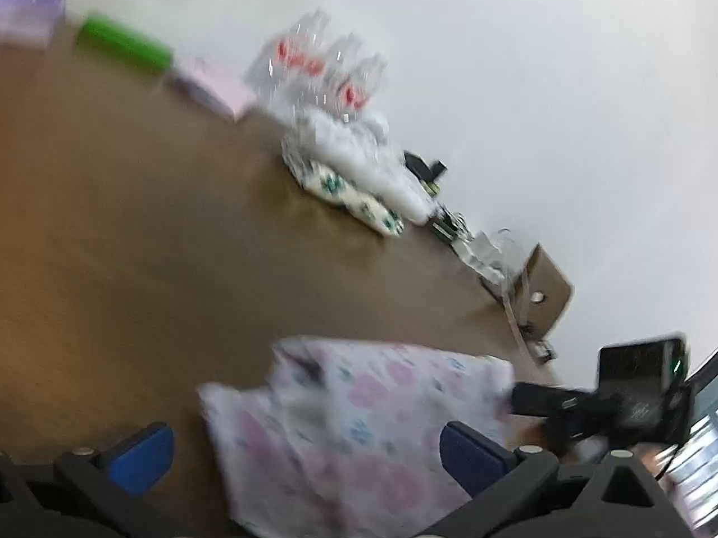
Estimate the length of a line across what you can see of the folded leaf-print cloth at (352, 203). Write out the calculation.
Physical span ≈ 20.1 cm
Edge pixels: (282, 155), (400, 235)
Span in the image = √((400 − 282)² + (235 − 155)²) = 143 px
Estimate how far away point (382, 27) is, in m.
0.623
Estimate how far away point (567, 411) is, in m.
0.223
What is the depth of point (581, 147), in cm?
89.4
